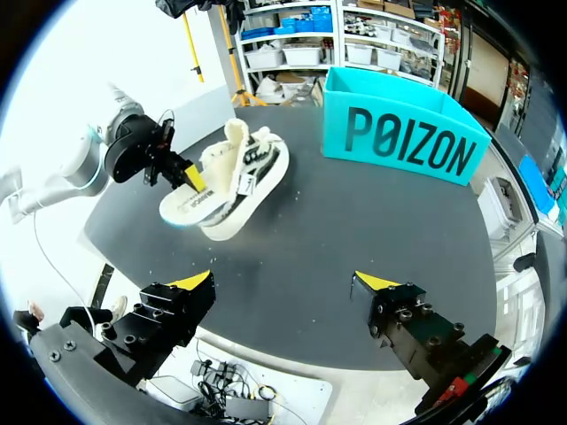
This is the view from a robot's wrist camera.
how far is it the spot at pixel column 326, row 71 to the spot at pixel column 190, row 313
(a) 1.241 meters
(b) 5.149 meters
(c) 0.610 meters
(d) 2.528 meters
(d) 2.528 meters
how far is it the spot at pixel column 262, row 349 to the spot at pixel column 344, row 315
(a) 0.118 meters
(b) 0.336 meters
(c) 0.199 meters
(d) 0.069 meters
(a) 0.118 meters
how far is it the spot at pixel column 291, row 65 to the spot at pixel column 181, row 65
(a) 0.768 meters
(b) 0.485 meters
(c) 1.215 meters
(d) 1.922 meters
(c) 1.215 meters
